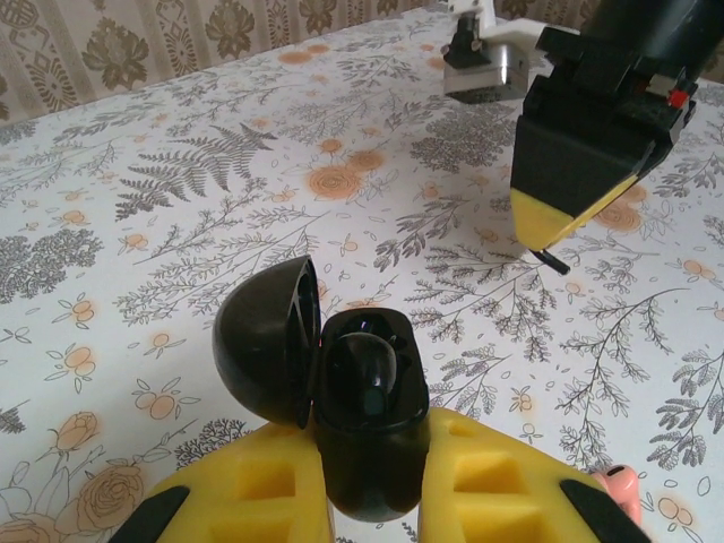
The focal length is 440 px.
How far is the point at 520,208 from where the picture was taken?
0.755 ft

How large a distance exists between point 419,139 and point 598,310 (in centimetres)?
22.3

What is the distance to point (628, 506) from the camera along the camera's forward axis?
18.7 centimetres

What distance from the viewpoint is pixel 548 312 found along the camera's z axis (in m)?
0.27

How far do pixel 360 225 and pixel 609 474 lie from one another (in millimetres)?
210

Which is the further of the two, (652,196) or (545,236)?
(652,196)

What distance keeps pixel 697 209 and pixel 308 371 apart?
0.39 m

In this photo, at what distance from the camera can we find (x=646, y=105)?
7.19 inches

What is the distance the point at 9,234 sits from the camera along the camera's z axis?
304mm

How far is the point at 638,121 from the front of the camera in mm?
187

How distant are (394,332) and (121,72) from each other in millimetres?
532

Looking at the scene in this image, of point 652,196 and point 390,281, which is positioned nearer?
point 390,281

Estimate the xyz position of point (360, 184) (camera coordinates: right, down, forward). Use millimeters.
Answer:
(-5, -70, 356)

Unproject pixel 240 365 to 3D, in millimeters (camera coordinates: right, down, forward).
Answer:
(-19, 15, 68)

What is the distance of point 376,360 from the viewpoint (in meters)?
0.07

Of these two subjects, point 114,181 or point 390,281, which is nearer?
point 390,281

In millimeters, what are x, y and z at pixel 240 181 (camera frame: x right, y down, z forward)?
(-101, -73, 355)

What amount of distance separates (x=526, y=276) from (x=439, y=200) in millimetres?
94

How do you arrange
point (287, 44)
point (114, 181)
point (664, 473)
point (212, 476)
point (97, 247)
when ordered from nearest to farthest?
1. point (212, 476)
2. point (664, 473)
3. point (97, 247)
4. point (114, 181)
5. point (287, 44)

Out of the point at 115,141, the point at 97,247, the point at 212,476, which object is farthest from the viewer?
the point at 115,141

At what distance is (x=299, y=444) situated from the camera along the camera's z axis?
7.3 cm

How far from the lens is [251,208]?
332 mm

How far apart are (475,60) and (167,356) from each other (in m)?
0.23
